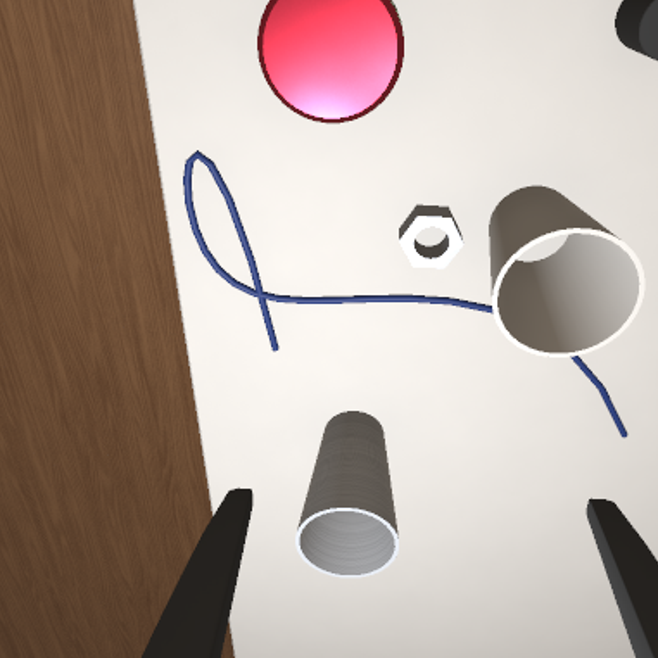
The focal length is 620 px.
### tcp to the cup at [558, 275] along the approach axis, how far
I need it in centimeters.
Close to 29.7cm.

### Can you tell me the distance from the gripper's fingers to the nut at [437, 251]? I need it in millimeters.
332mm.

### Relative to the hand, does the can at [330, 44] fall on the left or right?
Easy: left.

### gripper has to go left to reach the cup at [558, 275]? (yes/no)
no

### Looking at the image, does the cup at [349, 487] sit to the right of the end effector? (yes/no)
no

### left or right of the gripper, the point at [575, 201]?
It's right for the point at [575, 201].

